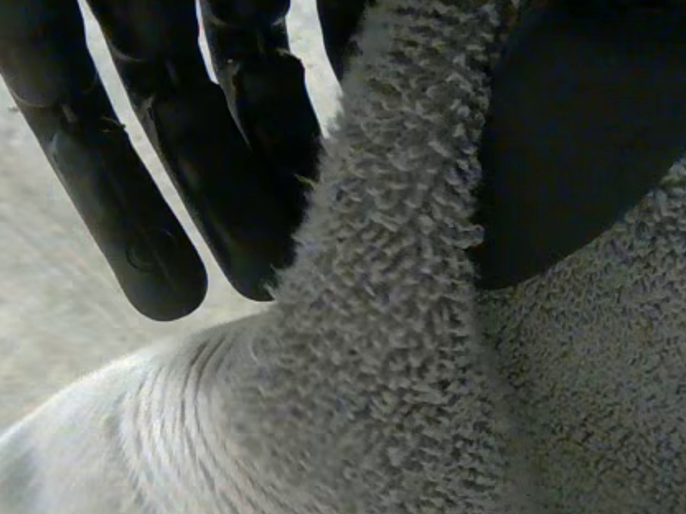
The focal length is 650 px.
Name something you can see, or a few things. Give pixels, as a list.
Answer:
- towel (386, 434)

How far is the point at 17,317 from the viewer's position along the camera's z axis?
592 millimetres

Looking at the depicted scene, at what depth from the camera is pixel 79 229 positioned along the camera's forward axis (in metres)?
0.632

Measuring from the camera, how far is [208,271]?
680mm

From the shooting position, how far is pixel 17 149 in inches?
24.41

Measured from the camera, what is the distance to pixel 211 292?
2.221 feet

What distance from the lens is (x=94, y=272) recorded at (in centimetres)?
63.1
